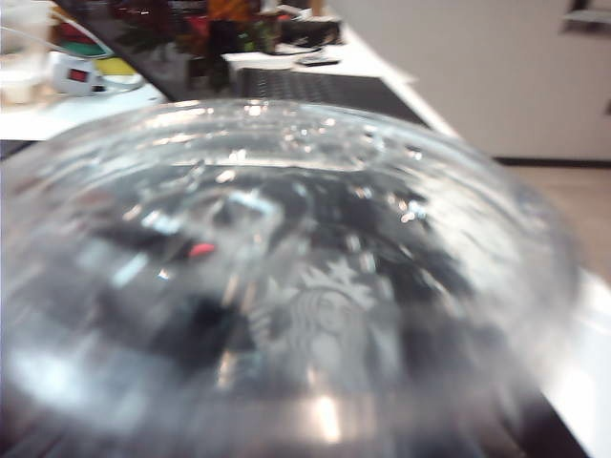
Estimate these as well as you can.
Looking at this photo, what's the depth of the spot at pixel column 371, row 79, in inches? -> 25.3
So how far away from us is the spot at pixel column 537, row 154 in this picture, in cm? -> 215.0
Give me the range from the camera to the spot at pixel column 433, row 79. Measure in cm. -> 185.1
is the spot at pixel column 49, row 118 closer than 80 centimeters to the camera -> Yes
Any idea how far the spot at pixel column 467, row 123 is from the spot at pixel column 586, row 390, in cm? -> 196.9
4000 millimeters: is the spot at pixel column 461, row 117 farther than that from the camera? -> No
